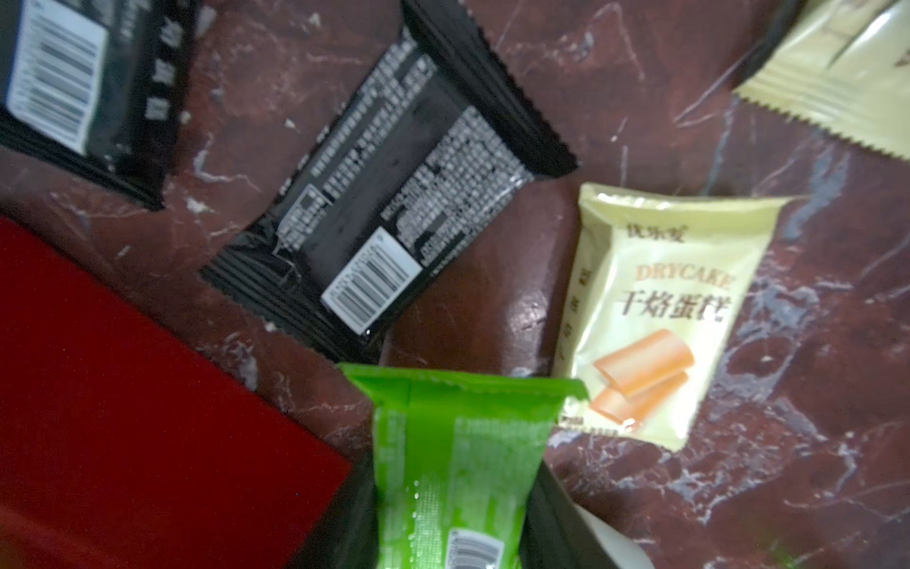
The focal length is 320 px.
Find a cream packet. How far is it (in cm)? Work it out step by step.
Position in the image: (654, 316)
Edges: (648, 442), (686, 197)
Size in the image = sqrt((686 - 648)^2 + (442 - 197)^2) = 248 px
Real size ≈ 7.3 cm
Distance = focal length * real size / size in the image = 320 * 7.3 / 248 = 9.4 cm
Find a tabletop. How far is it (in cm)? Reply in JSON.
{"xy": [788, 444], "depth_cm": 12.4}
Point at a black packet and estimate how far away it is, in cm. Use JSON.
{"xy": [394, 206], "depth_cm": 7.9}
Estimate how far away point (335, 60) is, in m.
0.081
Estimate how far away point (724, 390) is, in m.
0.116
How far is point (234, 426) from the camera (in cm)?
9.8
